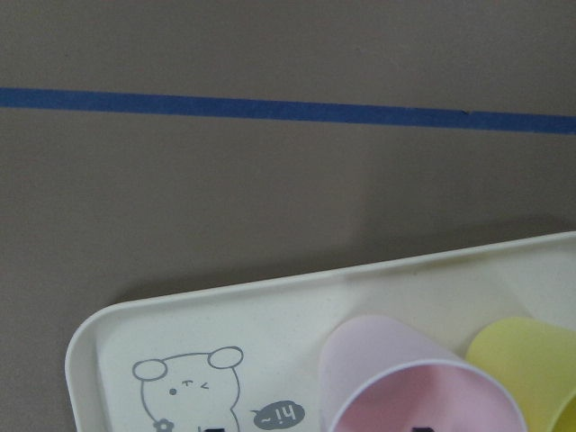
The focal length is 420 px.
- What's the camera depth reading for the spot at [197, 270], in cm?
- 22.4 centimetres
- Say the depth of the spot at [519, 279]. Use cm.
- 23.3 centimetres
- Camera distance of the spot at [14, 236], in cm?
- 21.6 centimetres
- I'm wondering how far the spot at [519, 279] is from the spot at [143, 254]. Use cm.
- 20.6 centimetres
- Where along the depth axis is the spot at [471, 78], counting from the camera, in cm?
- 22.4 centimetres
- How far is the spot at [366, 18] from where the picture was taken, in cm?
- 21.8 centimetres
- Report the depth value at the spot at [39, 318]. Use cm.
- 22.1 centimetres
